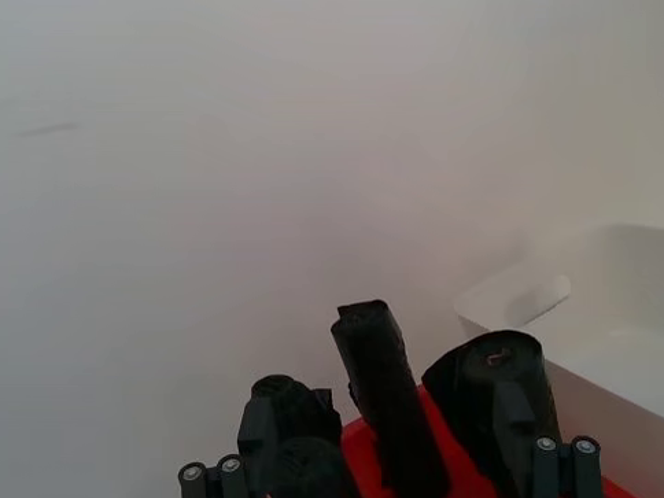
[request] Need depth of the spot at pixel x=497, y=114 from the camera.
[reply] About 21.5 in.
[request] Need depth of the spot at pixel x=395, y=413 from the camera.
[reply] About 14.8 in.
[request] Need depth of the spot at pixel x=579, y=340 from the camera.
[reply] About 19.9 in.
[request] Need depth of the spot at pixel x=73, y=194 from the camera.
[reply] About 15.7 in.
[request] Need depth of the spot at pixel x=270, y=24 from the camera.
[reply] About 17.3 in.
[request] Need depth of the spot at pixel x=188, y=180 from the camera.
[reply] About 17.0 in.
